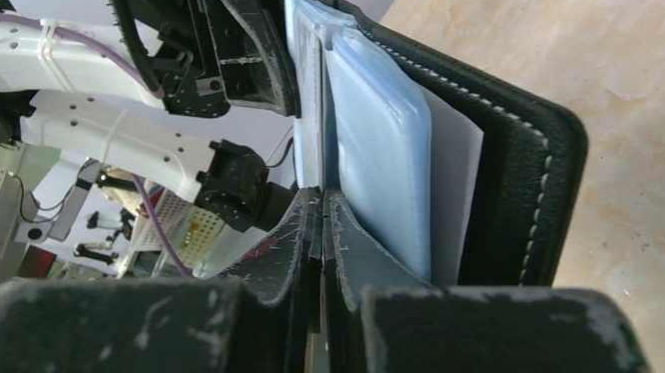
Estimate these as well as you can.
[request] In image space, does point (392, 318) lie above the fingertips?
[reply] No.
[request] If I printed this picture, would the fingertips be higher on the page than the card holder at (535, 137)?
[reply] No.
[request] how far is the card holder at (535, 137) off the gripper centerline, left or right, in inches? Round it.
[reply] Right: 2 in.
